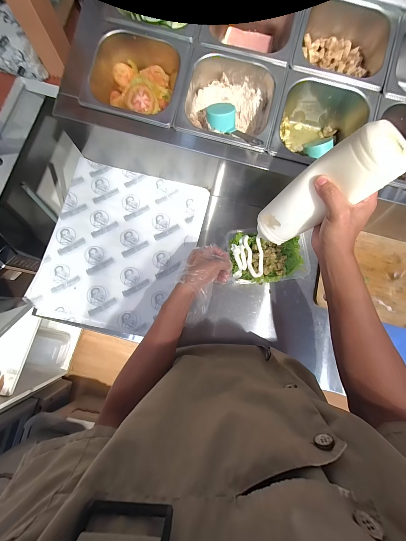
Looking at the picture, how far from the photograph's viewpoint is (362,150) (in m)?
0.256

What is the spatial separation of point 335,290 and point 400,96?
391 millimetres

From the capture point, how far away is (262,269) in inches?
18.22

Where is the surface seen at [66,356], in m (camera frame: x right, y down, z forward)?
(-0.693, 0.439, 1.135)

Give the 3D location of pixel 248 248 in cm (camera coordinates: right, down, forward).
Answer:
(9.4, -4.7, 46.6)

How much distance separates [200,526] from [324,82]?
619mm

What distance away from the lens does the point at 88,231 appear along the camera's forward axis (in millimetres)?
508

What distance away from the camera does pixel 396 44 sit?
1.333 feet

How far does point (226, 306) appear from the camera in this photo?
20.13 inches

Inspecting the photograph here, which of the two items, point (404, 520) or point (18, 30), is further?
point (18, 30)

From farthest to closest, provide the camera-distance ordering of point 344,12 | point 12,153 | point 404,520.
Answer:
1. point 12,153
2. point 344,12
3. point 404,520

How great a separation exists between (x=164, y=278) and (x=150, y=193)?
205 mm

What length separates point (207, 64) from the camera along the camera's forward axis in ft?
1.385

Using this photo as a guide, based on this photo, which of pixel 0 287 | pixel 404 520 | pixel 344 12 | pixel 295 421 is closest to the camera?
pixel 404 520

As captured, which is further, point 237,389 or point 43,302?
point 43,302

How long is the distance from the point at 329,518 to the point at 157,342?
27.3 centimetres

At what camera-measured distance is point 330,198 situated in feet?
0.973

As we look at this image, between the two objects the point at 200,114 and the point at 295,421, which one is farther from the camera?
the point at 200,114

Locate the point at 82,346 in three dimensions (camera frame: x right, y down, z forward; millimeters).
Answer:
(-680, 432, 1265)

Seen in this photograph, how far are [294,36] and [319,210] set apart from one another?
1.149 feet

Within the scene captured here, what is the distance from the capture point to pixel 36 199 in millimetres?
705

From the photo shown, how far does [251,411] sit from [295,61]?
1.873ft

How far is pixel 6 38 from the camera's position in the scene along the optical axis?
0.425 m
